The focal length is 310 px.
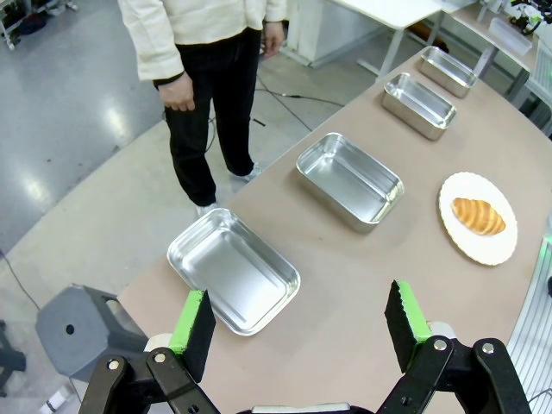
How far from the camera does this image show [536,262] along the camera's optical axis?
0.547 meters

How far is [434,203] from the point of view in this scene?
594 millimetres

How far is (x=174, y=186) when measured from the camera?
162.9cm

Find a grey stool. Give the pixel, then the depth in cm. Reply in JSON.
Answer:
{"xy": [76, 328], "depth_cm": 81.5}

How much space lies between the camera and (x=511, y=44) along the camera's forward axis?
113.8cm

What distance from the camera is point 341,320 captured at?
0.474 metres

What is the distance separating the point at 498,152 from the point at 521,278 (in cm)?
35.9

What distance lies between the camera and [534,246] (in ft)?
1.855

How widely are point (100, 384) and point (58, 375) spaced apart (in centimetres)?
160.9

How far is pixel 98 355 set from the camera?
30.68 inches

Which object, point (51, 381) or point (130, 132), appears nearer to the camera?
point (51, 381)

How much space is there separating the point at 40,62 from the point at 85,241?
2169 mm

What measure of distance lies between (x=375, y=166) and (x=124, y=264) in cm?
130.9

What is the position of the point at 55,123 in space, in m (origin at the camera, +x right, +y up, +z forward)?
(-1.593, 0.636, 1.803)

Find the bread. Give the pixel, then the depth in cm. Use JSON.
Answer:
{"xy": [478, 216], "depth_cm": 54.3}

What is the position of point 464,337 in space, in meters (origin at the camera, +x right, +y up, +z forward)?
(0.343, -0.229, 0.465)

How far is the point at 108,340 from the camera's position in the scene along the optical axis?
806 mm

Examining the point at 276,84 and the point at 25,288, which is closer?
the point at 25,288

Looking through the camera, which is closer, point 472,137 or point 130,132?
point 472,137
